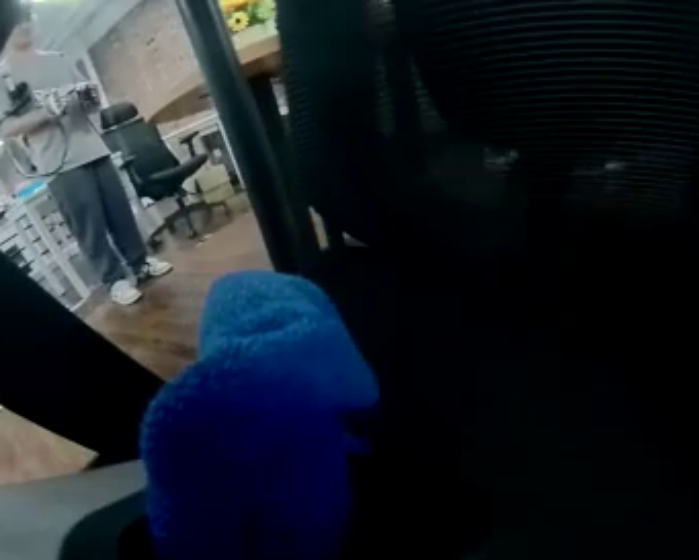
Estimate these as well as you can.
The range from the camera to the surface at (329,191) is 206 mm.
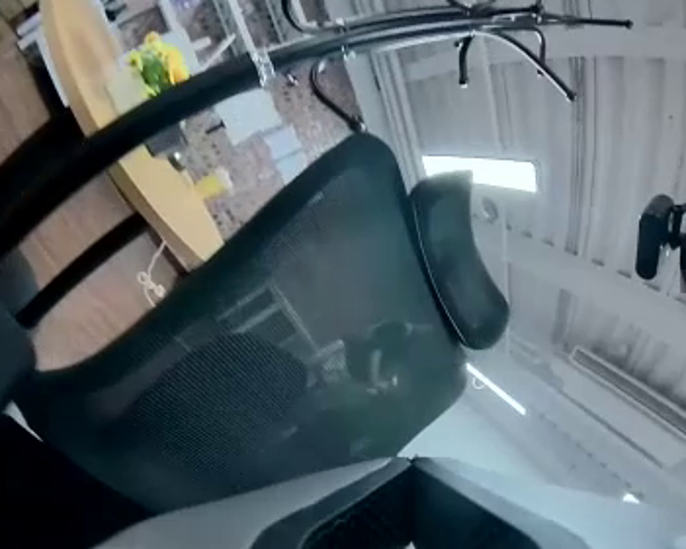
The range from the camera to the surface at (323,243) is 352 mm.
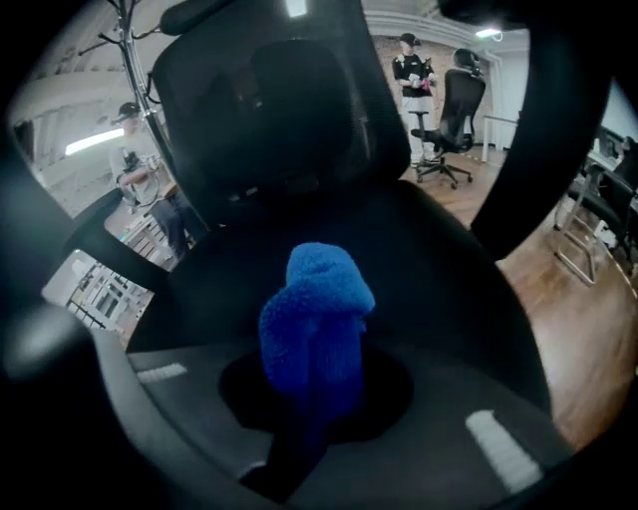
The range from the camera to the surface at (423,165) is 1387 mm.
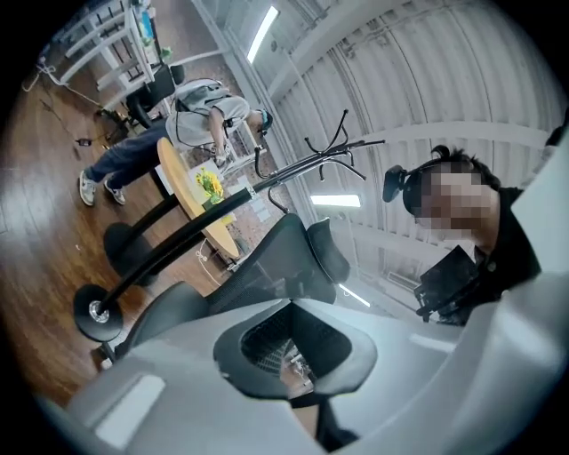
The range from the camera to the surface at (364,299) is 3129 mm.
